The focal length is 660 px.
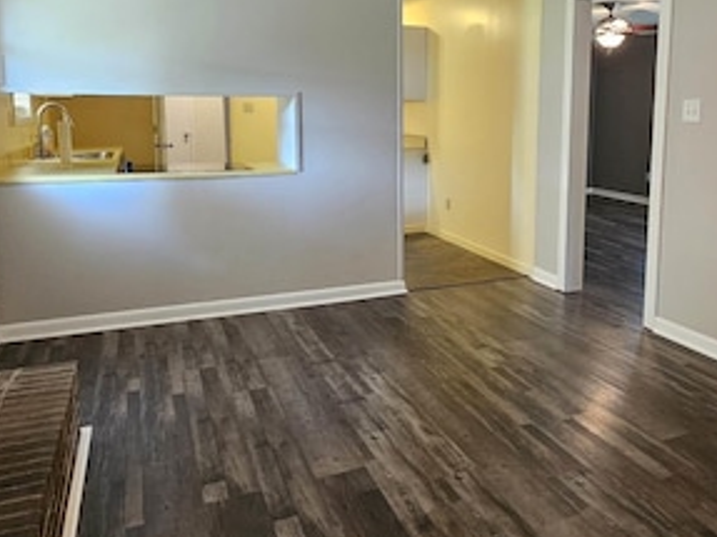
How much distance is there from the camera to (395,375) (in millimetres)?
3355

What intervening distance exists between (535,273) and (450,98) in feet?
6.67

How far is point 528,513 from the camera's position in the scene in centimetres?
224

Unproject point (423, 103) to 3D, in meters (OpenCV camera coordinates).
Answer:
(0.70, -1.72, 6.56)

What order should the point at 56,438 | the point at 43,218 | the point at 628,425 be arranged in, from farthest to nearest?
the point at 43,218, the point at 628,425, the point at 56,438

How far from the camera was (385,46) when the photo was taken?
4.26m

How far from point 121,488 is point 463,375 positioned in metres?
1.53

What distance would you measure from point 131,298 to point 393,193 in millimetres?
1732

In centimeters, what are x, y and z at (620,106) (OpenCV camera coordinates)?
(367, -226, 843)

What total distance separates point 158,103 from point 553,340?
3.56 metres

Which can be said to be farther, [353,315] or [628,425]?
[353,315]

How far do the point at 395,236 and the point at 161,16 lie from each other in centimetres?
202

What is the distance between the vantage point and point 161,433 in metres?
2.94

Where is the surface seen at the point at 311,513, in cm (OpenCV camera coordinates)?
(-12, 78, 234)

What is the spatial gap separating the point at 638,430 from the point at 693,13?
2.21 metres

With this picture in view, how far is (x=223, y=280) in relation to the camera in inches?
172

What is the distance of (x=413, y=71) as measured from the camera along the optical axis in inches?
243

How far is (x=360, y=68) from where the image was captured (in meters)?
4.24

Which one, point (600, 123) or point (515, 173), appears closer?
point (515, 173)

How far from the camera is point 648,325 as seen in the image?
151 inches

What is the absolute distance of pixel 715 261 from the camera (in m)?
3.31

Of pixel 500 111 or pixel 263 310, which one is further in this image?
pixel 500 111

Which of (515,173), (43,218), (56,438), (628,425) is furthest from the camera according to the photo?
(515,173)
